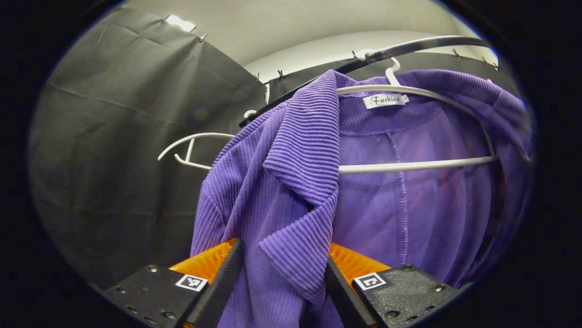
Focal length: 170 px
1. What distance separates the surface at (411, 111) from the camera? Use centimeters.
13.8 centimeters
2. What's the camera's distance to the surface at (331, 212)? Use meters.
0.099 meters
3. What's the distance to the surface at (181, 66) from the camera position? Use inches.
20.1 inches
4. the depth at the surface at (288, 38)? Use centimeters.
143.0 centimeters
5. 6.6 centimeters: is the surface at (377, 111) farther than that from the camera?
yes
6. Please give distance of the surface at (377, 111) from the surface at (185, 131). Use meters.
0.659 meters
